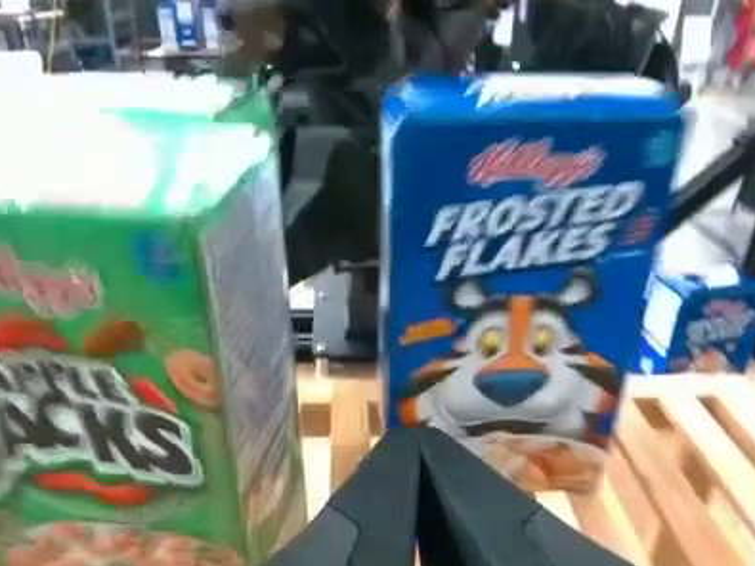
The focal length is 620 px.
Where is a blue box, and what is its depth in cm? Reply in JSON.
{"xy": [532, 155], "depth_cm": 15.1}
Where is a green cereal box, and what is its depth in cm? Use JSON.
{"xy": [67, 266], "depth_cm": 10.1}
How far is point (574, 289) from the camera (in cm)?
16.9
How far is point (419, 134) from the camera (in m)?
0.147
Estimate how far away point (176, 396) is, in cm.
11.2
